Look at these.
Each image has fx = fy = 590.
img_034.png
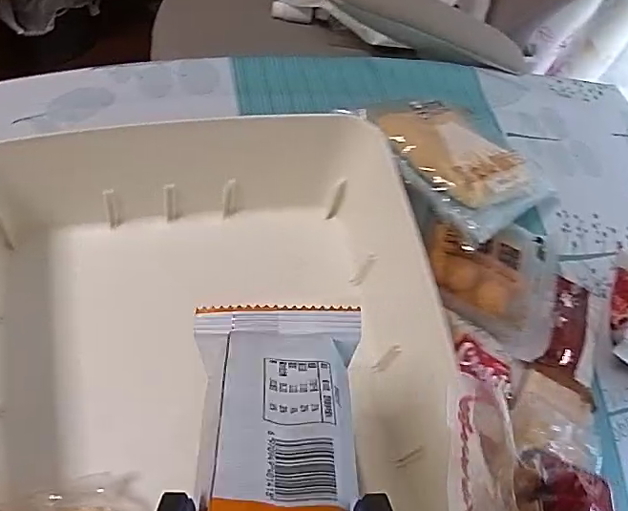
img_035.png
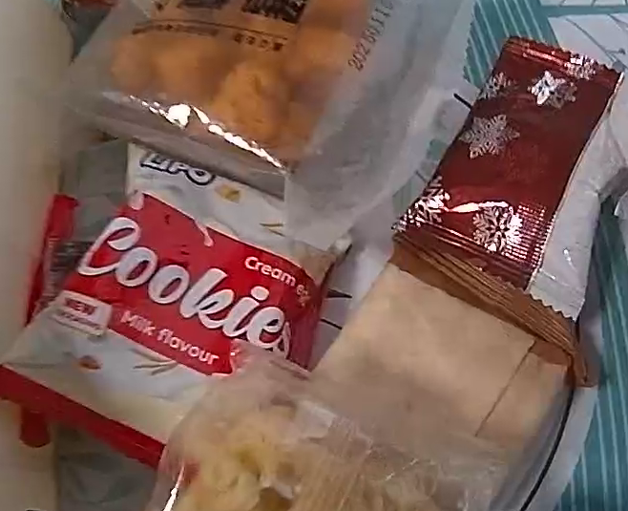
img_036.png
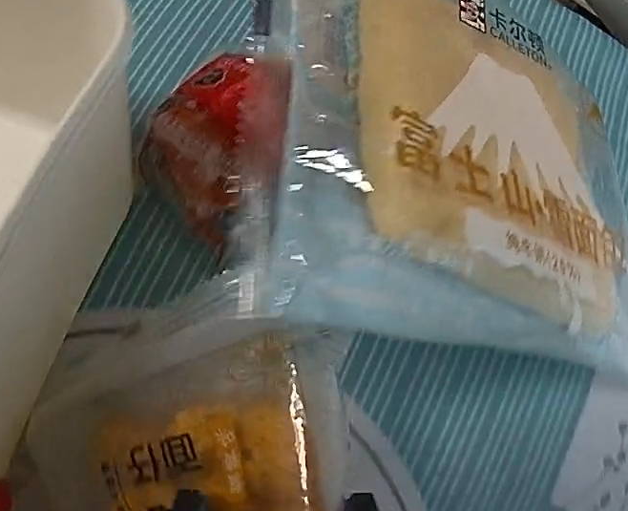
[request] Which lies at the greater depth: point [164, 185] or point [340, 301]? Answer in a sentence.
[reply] Point [164, 185] lies farther out.
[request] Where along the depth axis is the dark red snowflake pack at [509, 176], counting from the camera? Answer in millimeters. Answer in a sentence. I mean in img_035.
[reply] That's 147 mm.
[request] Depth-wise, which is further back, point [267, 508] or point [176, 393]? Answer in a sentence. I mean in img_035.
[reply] It's point [176, 393].
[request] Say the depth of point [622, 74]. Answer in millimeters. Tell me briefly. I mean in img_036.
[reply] Somewhere near 248 mm.
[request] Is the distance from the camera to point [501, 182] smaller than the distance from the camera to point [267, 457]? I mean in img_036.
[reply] no
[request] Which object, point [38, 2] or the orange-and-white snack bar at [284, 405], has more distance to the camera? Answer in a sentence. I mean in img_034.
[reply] It's point [38, 2].
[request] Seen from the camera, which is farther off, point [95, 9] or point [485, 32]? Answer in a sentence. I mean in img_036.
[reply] It's point [485, 32].
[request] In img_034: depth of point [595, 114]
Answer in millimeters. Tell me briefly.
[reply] 571 mm, roughly.
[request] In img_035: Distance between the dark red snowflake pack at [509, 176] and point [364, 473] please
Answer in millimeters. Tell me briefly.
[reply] ~85 mm
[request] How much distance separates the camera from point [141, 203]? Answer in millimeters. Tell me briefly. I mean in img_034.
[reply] Estimated at 370 mm.
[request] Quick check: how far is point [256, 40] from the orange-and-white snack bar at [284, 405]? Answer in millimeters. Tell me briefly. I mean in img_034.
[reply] Best guess: 749 mm.
